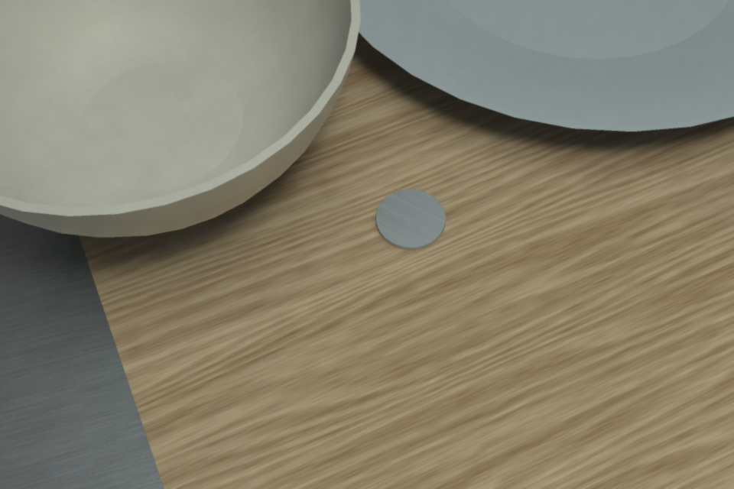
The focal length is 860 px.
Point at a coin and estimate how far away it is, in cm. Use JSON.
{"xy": [410, 219], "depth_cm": 30.6}
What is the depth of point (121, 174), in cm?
31.6
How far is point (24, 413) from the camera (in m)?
0.274
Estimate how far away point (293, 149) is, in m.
0.260
